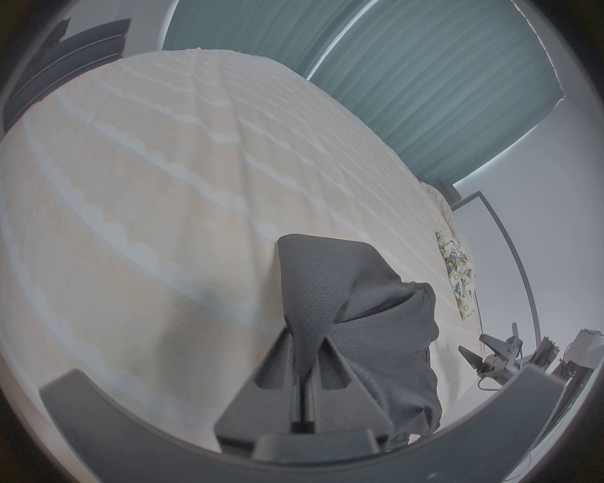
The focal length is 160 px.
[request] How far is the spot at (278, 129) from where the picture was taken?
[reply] Around 239 mm.
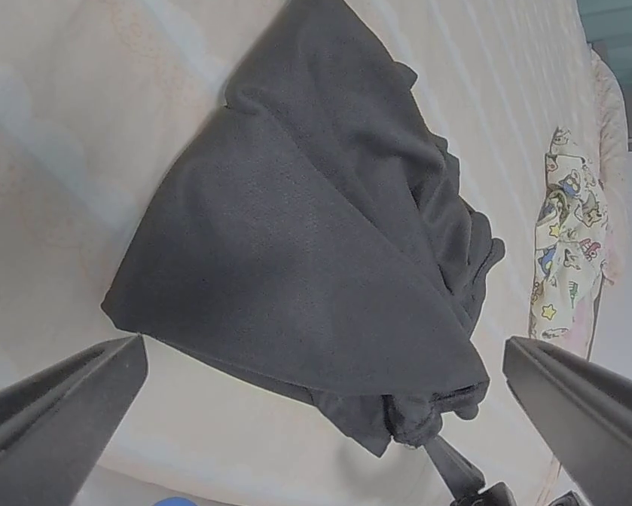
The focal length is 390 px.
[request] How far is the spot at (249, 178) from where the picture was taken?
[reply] Around 162 mm.
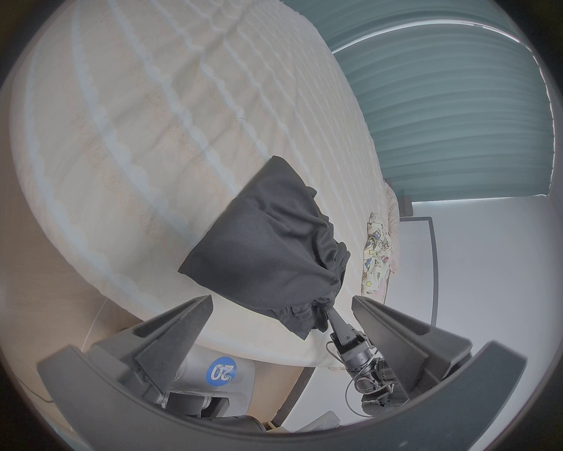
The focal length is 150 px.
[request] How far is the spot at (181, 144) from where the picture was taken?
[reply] Around 125 mm.
